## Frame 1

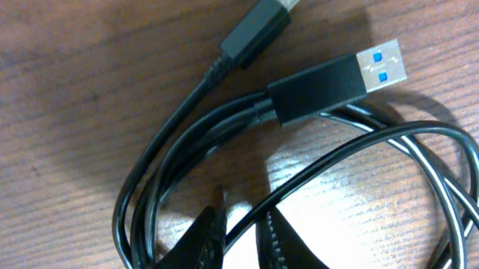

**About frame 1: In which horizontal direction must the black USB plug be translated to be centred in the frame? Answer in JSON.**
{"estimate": "left"}

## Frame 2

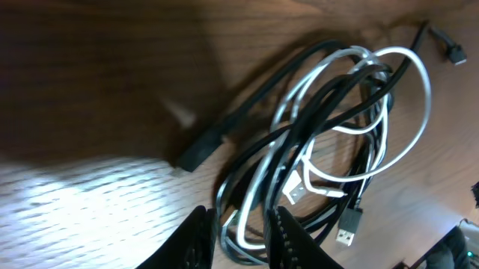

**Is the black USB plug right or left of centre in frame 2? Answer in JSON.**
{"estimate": "right"}

